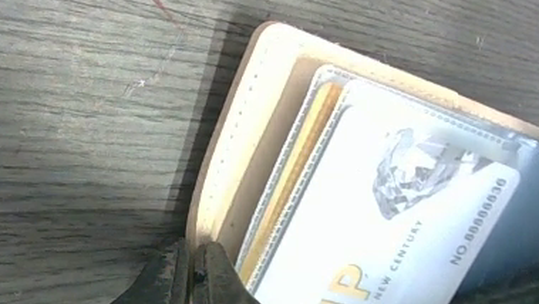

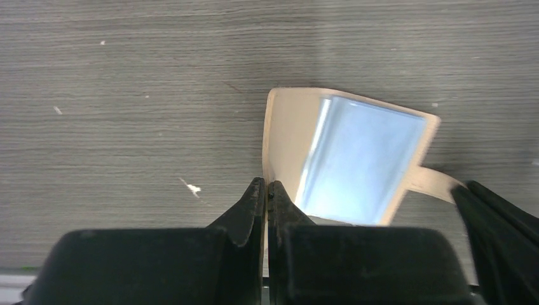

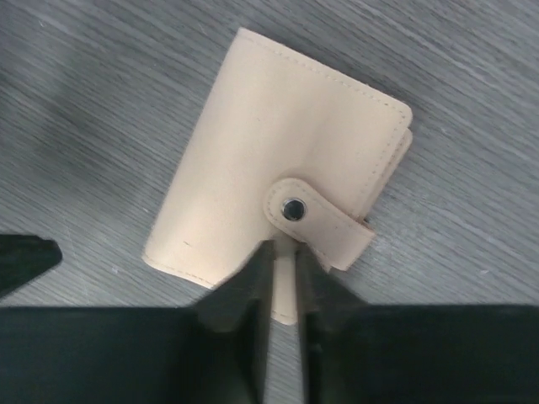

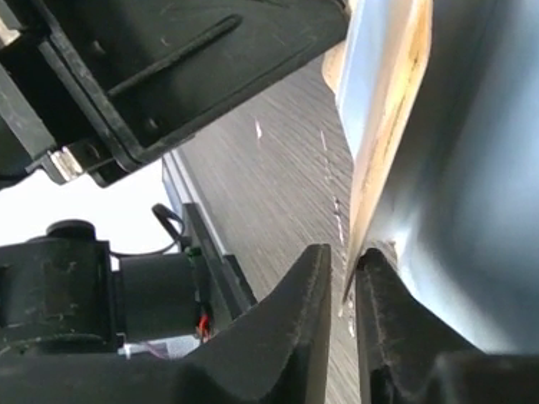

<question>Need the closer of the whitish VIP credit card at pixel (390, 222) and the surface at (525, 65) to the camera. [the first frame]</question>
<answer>The whitish VIP credit card at pixel (390, 222)</answer>
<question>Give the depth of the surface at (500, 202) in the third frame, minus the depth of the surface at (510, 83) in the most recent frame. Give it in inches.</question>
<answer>1.3 inches</answer>
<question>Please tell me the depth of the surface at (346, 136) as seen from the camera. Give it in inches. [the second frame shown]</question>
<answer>8.0 inches</answer>
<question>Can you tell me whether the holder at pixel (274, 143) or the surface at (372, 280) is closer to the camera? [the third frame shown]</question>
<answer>The holder at pixel (274, 143)</answer>
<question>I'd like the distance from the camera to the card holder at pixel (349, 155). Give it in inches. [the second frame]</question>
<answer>8.2 inches</answer>
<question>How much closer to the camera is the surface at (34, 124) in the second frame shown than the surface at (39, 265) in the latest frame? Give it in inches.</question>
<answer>7.9 inches</answer>
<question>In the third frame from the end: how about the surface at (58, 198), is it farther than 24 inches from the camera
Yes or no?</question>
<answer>No</answer>
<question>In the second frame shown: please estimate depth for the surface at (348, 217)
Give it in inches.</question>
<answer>9.1 inches</answer>
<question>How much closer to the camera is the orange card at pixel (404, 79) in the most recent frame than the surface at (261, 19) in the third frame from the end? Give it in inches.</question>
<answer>2.1 inches</answer>
